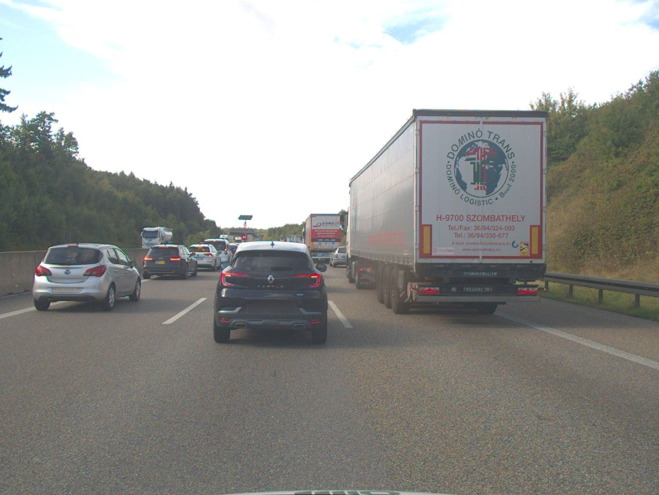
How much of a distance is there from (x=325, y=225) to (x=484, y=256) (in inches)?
1670

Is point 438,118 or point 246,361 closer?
point 246,361

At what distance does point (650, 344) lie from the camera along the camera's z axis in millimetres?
10901

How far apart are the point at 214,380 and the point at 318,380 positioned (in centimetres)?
120

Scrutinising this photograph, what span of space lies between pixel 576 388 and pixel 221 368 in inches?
165

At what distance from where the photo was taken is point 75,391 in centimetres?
686

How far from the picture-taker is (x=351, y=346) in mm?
10214

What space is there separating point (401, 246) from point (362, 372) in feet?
16.0

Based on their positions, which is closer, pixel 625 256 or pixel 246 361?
pixel 246 361

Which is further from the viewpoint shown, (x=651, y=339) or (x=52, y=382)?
(x=651, y=339)

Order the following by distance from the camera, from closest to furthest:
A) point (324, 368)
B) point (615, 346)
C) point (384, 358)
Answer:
point (324, 368) → point (384, 358) → point (615, 346)

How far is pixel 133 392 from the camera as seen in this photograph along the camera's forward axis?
6937mm

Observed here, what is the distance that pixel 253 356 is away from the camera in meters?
9.24

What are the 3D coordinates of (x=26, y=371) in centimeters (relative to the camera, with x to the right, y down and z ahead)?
(-363, 141, 789)

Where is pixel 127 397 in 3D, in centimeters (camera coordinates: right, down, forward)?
(-204, 144, 666)

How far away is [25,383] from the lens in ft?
23.5

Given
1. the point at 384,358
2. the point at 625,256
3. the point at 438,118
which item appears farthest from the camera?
the point at 625,256

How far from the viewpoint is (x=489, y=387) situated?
289 inches

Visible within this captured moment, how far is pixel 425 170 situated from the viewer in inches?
497

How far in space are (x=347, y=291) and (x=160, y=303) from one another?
7.16 metres

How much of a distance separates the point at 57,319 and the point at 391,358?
7.99 meters

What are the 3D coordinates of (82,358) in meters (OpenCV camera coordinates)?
(-3.30, 1.41, 8.79)

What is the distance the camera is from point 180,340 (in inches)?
422
